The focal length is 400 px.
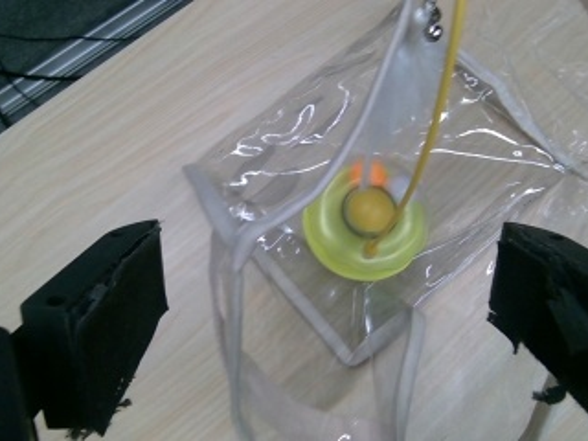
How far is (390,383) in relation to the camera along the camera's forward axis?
0.298 metres

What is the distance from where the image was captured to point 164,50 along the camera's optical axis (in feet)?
1.197

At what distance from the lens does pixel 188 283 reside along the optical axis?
1.043 feet

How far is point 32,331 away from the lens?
0.060 m

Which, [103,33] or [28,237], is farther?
[103,33]

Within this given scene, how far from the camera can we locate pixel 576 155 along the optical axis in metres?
0.331

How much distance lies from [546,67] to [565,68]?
0.63 inches

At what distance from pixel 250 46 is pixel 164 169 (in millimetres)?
138

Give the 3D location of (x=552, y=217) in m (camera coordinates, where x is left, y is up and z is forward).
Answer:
(-0.209, 0.002, 0.322)

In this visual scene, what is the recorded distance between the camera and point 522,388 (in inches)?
11.62

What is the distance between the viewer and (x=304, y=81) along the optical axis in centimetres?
35.4

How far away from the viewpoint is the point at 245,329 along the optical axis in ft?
1.015

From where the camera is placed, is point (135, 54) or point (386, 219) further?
point (135, 54)

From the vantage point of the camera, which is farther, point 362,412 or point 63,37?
point 63,37

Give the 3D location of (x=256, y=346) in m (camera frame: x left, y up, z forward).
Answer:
(0.029, -0.097, 0.306)

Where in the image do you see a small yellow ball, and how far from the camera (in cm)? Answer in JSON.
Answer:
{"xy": [370, 210], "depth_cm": 28.7}

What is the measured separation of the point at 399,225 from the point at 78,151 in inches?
10.93

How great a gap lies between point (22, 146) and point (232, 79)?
0.193 meters
